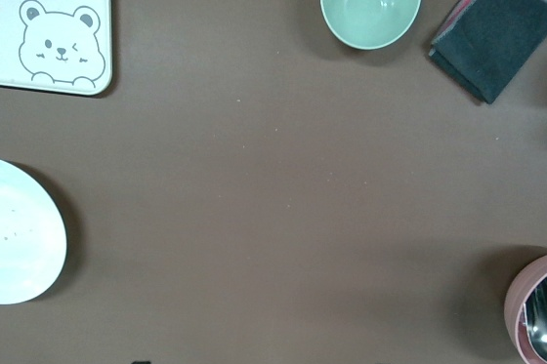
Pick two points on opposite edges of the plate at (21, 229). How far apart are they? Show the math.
Real span ≈ 20.1 cm
Edge pixels: (21, 171), (21, 302)
Span in the image = 302 − 171 = 131 px
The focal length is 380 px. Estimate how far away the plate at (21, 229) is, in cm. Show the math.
Depth = focal length × real span ÷ span in the image = 380 × 20.1 ÷ 131 = 58.3 cm
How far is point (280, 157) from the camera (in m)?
0.547
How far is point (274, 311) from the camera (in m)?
0.610
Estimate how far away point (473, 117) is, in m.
0.531
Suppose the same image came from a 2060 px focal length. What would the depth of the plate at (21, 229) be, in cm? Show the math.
Depth = focal length × real span ÷ span in the image = 2060 × 20.1 ÷ 131 = 316.1 cm
